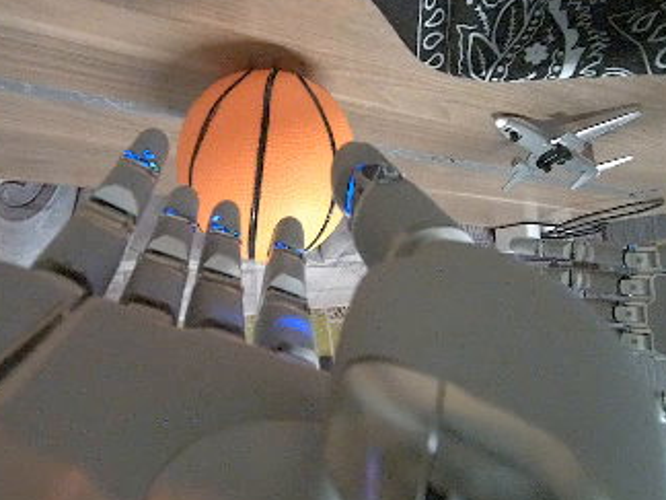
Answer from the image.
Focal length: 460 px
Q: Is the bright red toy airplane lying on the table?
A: There's a toy airplane on the table, but it's grey and white rather than bright red.
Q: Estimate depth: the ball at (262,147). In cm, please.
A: 24.6
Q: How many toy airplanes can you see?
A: Just one
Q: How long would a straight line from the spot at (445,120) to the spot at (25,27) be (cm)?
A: 31.3
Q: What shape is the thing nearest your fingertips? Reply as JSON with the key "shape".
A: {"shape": "sphere"}
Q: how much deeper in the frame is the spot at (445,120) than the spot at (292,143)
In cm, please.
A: 14.8
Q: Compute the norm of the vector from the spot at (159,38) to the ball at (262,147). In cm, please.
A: 8.7
